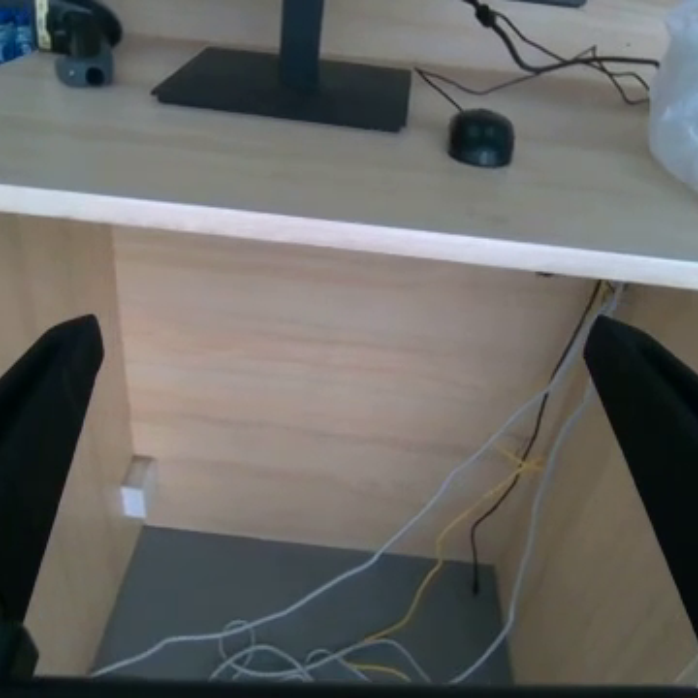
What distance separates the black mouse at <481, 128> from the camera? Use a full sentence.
The camera is separated from the black mouse at <481, 128> by 490 millimeters.

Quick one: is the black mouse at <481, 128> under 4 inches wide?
yes

